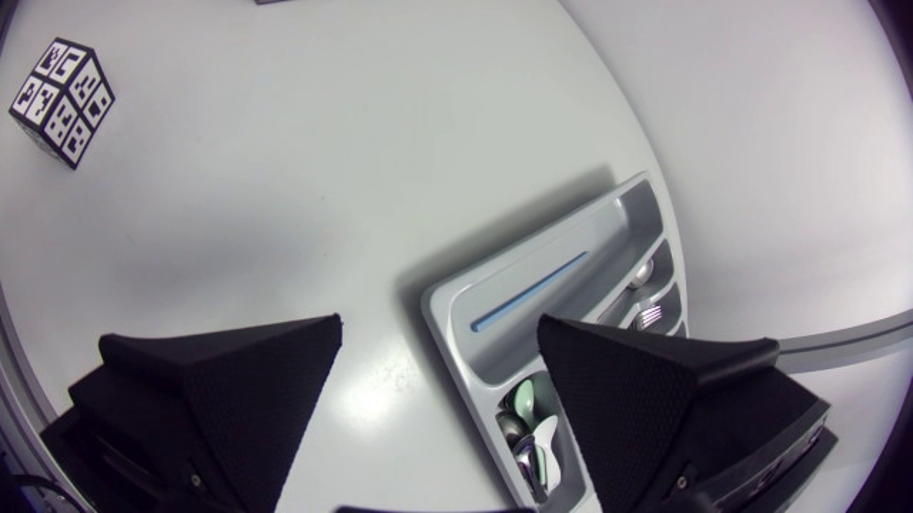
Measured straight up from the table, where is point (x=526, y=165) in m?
around 0.000 m
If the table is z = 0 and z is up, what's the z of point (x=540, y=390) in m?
around 0.024 m
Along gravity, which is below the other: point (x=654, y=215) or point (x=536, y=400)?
point (x=536, y=400)
